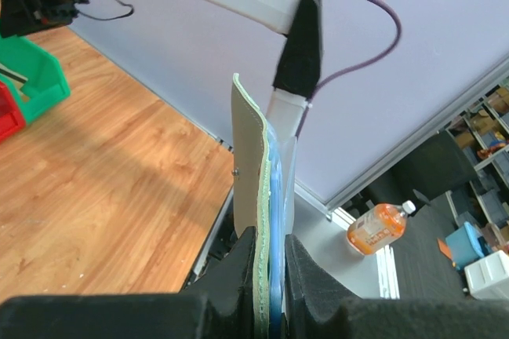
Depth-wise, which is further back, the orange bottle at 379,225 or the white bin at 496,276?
white bin
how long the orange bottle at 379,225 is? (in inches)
8.0
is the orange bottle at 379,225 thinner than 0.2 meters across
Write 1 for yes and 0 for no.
1
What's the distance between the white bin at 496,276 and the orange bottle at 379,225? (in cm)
293.9
